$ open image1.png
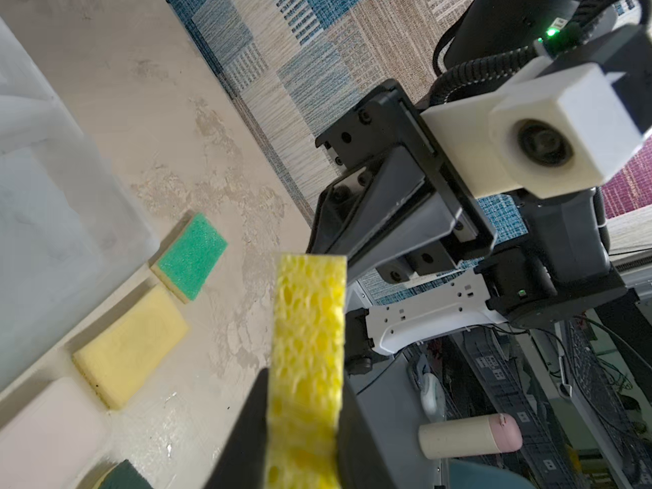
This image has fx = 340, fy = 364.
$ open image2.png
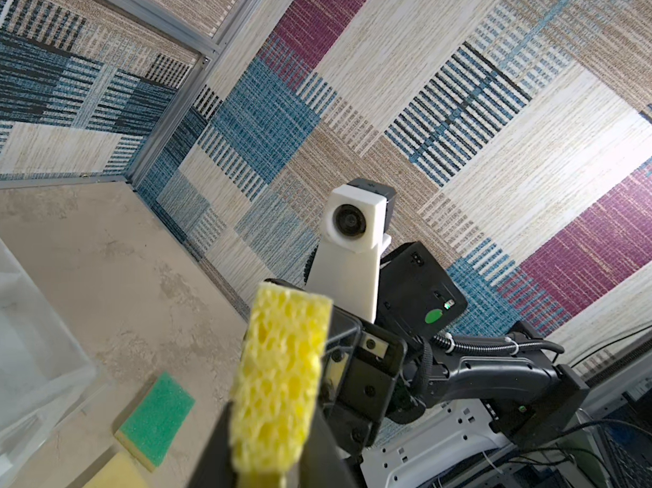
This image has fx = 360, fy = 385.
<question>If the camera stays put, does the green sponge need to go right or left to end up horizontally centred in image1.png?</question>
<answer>right</answer>
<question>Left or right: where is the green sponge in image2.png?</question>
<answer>left</answer>
